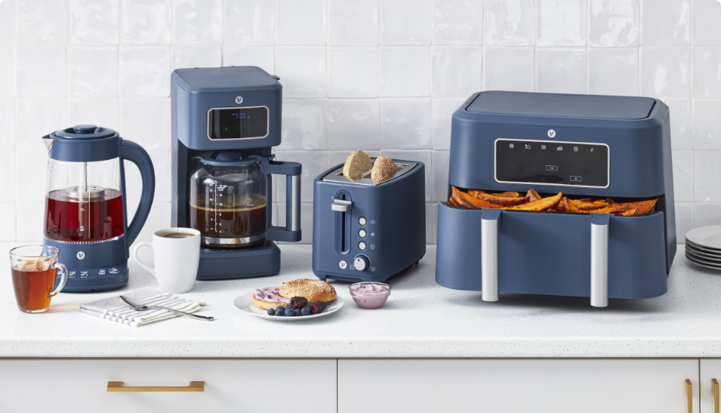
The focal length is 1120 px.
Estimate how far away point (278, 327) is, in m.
1.650
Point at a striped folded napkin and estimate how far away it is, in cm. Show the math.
Position in the image: (141, 317)
Opposite edges: (81, 310), (204, 304)
Size in pixels = sqrt((204 - 81)^2 + (310 - 304)^2) = 123 px
True size: about 18.7 cm
Distance = focal length * true size / size in pixels = 1120 * 18.7 / 123 = 170.3 cm
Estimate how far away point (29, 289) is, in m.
1.681
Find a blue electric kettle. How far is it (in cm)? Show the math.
Position in the image: (92, 204)
Opposite edges: (92, 125), (94, 289)
Size in pixels = sqrt((94 - 92)^2 + (289 - 125)^2) = 164 px
True size: about 26.4 cm
Distance = focal length * true size / size in pixels = 1120 * 26.4 / 164 = 180.3 cm
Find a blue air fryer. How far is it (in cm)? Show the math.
Position in the image: (573, 171)
Opposite edges: (438, 208), (671, 187)
Size in pixels = sqrt((671 - 438)^2 + (208 - 187)^2) = 234 px
True size: about 35.3 cm
Distance = focal length * true size / size in pixels = 1120 * 35.3 / 234 = 169.0 cm
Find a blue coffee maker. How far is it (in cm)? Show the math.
Position in the image: (231, 168)
Opposite edges: (218, 67), (245, 277)
Size in pixels = sqrt((245 - 218)^2 + (277 - 67)^2) = 212 px
True size: about 35.2 cm
Distance = focal length * true size / size in pixels = 1120 * 35.2 / 212 = 186.0 cm
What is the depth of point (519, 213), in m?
1.670
